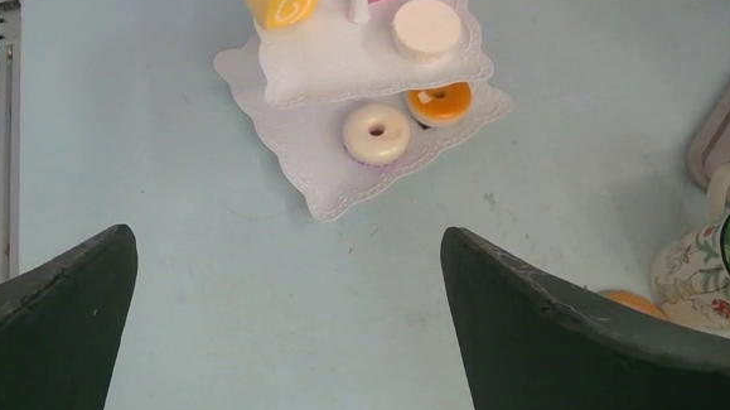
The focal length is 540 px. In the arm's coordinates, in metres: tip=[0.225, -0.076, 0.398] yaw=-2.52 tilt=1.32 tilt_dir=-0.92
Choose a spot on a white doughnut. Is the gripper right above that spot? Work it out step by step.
White doughnut: pixel (378, 125)
Where the gripper would land: (334, 370)
Error right in the image ≈ 0.056 m
Error up in the image ≈ 0.234 m
Image right, in the arm's axes = (cos(yaw), sin(yaw)) = (cos(-2.52), sin(-2.52)) = (-0.813, -0.582)
Image up, in the arm's axes = (-sin(yaw), cos(yaw)) = (0.582, -0.813)
Move = error right × image right + error up × image up = 0.056 × (-0.813, -0.582) + 0.234 × (0.582, -0.813) = (0.091, -0.223) m
Target = tip + move = (0.225, -0.076) + (0.091, -0.223) = (0.316, -0.299) m
Length of the move = √(0.091² + (-0.223)²) = 0.241 m
Lined up (within 0.02 m)? 0.241 ≥ 0.02, so no
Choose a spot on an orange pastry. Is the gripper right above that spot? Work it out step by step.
Orange pastry: pixel (438, 106)
Where the gripper would land: (334, 370)
Error right in the image ≈ 0.118 m
Error up in the image ≈ 0.252 m
Image right, in the arm's axes = (cos(yaw), sin(yaw)) = (cos(-2.52), sin(-2.52)) = (-0.813, -0.582)
Image up, in the arm's axes = (-sin(yaw), cos(yaw)) = (0.582, -0.813)
Move = error right × image right + error up × image up = 0.118 × (-0.813, -0.582) + 0.252 × (0.582, -0.813) = (0.051, -0.274) m
Target = tip + move = (0.225, -0.076) + (0.051, -0.274) = (0.276, -0.350) m
Length of the move = √(0.051² + (-0.274)²) = 0.279 m
Lined up (within 0.02 m)? 0.279 ≥ 0.02, so no
